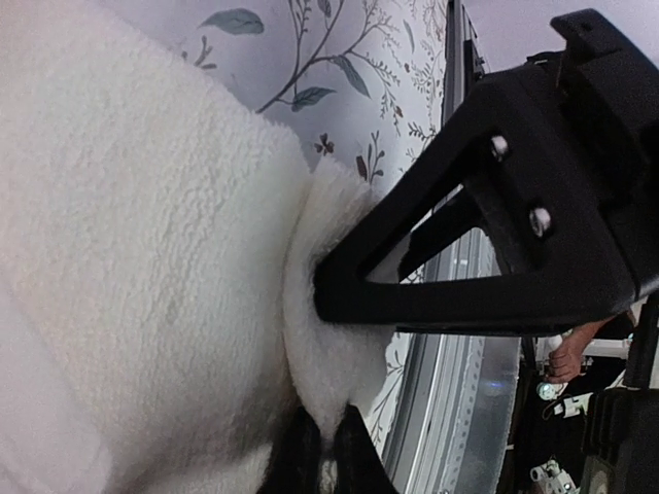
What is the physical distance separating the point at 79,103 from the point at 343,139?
10.0 cm

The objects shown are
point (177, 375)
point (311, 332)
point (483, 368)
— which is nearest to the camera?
point (177, 375)

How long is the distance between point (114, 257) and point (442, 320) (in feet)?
0.246

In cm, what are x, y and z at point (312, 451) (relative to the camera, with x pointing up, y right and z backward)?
(-4.9, -0.3, -7.2)

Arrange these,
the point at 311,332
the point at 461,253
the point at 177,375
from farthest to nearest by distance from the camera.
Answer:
1. the point at 461,253
2. the point at 311,332
3. the point at 177,375

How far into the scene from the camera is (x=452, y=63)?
1.002 ft

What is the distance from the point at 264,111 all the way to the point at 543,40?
0.599 m

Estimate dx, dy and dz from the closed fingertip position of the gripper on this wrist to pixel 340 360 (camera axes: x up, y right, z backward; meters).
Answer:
(0.017, 0.004, -0.005)

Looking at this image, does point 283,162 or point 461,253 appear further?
point 461,253

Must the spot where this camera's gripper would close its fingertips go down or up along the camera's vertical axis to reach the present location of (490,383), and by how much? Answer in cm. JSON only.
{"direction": "down", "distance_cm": 11.1}

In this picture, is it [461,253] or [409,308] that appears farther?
[461,253]

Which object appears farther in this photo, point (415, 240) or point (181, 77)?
point (415, 240)

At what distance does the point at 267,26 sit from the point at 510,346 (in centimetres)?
53.9

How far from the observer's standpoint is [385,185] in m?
0.164

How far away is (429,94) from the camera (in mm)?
234

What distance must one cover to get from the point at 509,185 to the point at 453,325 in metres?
0.040

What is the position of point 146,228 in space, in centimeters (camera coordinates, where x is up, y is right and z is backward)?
(0.3, -3.8, -6.7)

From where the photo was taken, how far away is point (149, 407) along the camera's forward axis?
2.50 inches

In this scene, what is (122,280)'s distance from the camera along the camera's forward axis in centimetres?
6.2

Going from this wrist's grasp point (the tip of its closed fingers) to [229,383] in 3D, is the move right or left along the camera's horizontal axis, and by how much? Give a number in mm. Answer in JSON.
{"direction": "left", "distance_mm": 25}

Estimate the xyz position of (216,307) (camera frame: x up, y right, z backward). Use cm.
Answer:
(-1.5, -2.6, -8.0)

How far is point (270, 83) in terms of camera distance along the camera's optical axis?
106 millimetres

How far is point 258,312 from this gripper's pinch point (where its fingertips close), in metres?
0.038

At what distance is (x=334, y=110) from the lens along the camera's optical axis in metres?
0.134

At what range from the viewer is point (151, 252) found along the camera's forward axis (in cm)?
6.8

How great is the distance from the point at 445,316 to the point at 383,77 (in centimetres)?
14.0

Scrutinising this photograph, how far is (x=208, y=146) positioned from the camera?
0.079 meters
